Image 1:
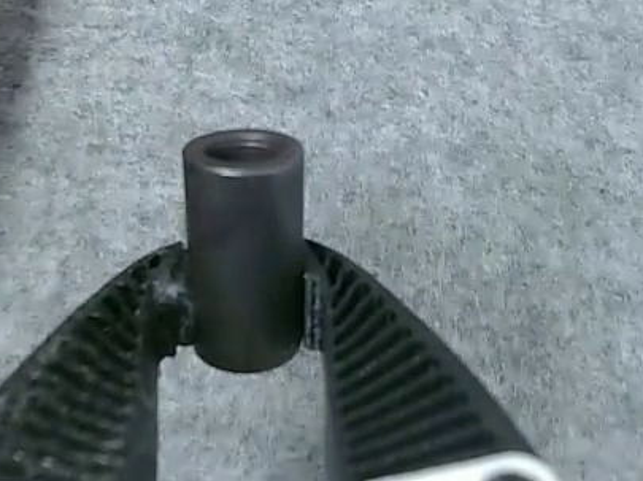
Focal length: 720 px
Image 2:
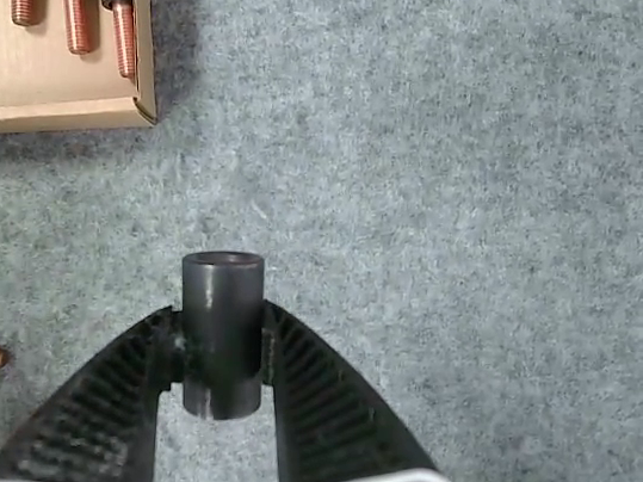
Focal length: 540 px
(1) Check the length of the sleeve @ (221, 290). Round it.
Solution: 4 cm
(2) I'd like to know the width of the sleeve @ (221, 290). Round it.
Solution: 2 cm
